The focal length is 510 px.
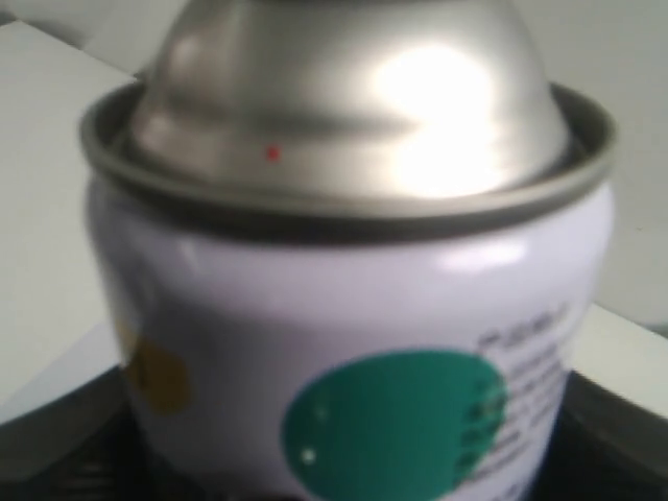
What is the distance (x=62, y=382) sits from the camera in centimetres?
42.0

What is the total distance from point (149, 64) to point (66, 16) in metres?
0.186

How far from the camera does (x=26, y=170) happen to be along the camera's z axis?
2.001 ft

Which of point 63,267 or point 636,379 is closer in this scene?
point 636,379

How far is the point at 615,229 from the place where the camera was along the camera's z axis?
17.49 inches

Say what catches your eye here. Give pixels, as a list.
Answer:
- spray can (356, 314)

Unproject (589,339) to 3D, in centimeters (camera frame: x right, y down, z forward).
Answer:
(23.5, 10.1, 47.6)

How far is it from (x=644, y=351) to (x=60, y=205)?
1.988ft

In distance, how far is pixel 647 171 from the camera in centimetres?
39.3

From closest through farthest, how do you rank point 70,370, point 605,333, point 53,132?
point 70,370
point 605,333
point 53,132

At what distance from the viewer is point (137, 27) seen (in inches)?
27.01

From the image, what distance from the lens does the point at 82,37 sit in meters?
0.791

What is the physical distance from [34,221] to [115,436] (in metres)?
0.554

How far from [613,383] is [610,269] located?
101 mm

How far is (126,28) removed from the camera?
70.2 cm

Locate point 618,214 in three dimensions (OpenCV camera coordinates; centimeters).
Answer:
(24.0, -1.3, 43.6)

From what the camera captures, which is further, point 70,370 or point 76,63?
point 76,63

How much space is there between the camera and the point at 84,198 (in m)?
0.579
